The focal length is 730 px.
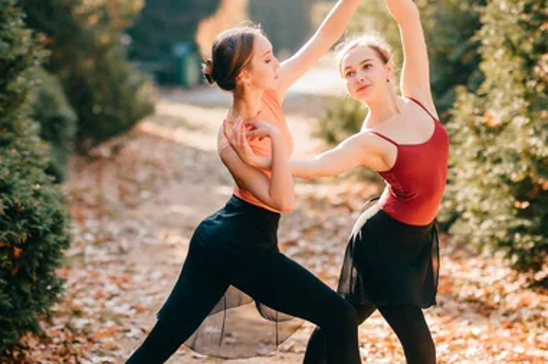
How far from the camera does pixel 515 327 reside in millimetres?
5668

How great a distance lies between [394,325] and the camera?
10.9 ft

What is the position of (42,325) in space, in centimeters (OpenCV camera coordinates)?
(-177, 110, 541)

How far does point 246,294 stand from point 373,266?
1.96 ft

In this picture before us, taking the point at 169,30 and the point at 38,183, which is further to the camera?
the point at 169,30

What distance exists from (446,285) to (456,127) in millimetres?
1569

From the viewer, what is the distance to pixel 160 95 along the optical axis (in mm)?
25586

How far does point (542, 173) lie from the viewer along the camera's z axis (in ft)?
20.4

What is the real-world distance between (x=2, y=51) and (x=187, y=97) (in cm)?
2040

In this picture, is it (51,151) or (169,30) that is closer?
(51,151)

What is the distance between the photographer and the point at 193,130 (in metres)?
18.0

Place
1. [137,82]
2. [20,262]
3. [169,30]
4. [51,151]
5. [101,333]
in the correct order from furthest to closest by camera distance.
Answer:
[169,30] > [137,82] > [51,151] > [101,333] > [20,262]

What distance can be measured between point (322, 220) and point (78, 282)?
12.2ft

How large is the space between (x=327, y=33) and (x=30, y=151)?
2.96 m

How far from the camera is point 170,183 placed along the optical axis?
12126 millimetres

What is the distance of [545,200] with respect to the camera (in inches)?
250

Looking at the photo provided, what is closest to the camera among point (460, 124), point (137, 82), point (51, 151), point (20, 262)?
point (20, 262)

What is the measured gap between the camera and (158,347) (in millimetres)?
3303

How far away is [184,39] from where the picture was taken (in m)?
28.5

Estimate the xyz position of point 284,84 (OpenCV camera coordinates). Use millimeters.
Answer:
(46, -468, 3527)

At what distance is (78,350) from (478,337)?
116 inches

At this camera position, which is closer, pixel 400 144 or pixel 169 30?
pixel 400 144

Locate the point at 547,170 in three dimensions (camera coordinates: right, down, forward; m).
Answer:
(2.25, -0.09, 6.21)
